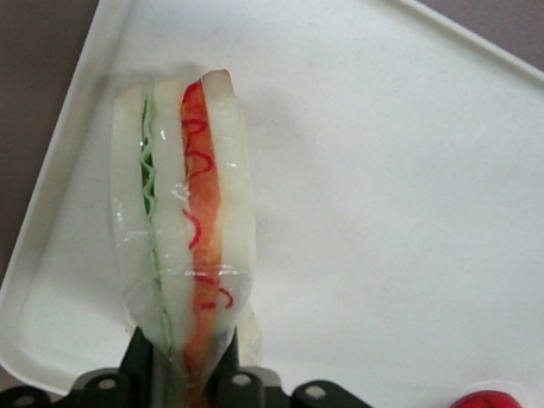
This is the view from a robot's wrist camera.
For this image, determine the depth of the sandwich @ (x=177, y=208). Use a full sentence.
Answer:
By my estimate, the sandwich @ (x=177, y=208) is 5.3 inches from the camera.
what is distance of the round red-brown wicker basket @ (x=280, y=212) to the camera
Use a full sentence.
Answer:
I don't see the round red-brown wicker basket anywhere in the frame.
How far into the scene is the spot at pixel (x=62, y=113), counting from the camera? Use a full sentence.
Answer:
By my estimate, the spot at pixel (x=62, y=113) is 8.1 inches from the camera.
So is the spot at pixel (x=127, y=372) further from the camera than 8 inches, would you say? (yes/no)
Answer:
No.
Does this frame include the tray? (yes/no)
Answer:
Yes.
